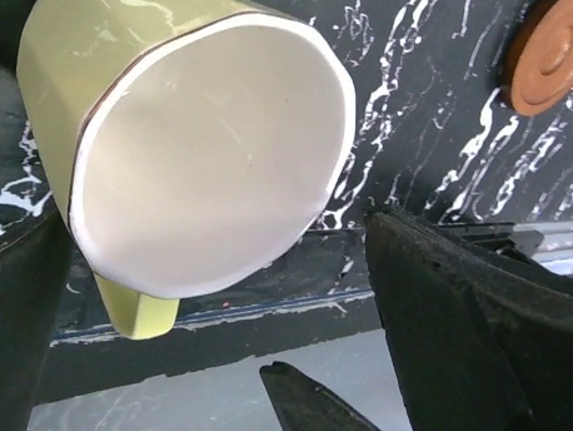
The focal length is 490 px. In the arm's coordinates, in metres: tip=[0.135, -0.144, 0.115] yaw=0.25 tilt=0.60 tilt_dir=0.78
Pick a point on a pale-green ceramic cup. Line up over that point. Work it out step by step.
Pale-green ceramic cup: pixel (184, 207)
Spot straight below the gripper: (217, 216)
Offset right in the picture ≈ -0.010 m
Offset up in the picture ≈ 0.006 m
Picture right, in the arm's axes = (cos(yaw), sin(yaw)) = (cos(0.25), sin(0.25)) = (0.969, 0.247)
Picture up, in the arm's axes = (-sin(yaw), cos(yaw)) = (-0.247, 0.969)
Move = offset right × picture right + offset up × picture up = -0.010 × (0.969, 0.247) + 0.006 × (-0.247, 0.969) = (-0.011, 0.003) m
Goal = tip + move = (0.135, -0.144) + (-0.011, 0.003) = (0.124, -0.141) m
Distance to move = √((-0.011)² + 0.003²) = 0.011 m
Lined up to begin with (within 0.02 m)? 0.011 < 0.02, so yes
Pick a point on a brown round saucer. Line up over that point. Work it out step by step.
Brown round saucer: pixel (556, 43)
Spot straight below the gripper: (217, 216)
Offset right in the picture ≈ 0.348 m
Offset up in the picture ≈ -0.036 m (measured in the arm's xy plane; from this camera angle, the point appears above the landing spot)
Picture right, in the arm's axes = (cos(yaw), sin(yaw)) = (cos(0.25), sin(0.25)) = (0.969, 0.247)
Picture up, in the arm's axes = (-sin(yaw), cos(yaw)) = (-0.247, 0.969)
Move = offset right × picture right + offset up × picture up = 0.348 × (0.969, 0.247) + (-0.036) × (-0.247, 0.969) = (0.346, 0.051) m
Goal = tip + move = (0.135, -0.144) + (0.346, 0.051) = (0.481, -0.093) m
Distance to move = √(0.346² + 0.051²) = 0.350 m
Lined up to begin with (within 0.02 m)? 0.350 ≥ 0.02, so no
